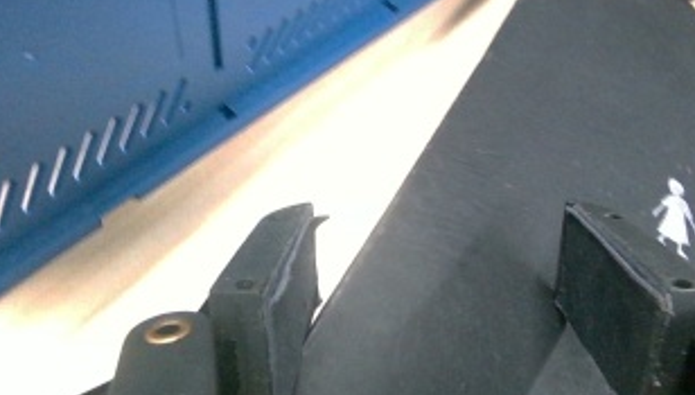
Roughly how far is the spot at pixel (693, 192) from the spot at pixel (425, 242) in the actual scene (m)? approx. 0.080 meters
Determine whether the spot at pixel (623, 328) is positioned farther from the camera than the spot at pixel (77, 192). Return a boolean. false
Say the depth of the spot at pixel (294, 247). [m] approx. 0.083 meters
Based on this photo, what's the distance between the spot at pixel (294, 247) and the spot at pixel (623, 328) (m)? approx. 0.052 meters
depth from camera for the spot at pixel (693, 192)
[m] approx. 0.121 meters
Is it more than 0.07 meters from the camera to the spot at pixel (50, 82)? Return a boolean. true
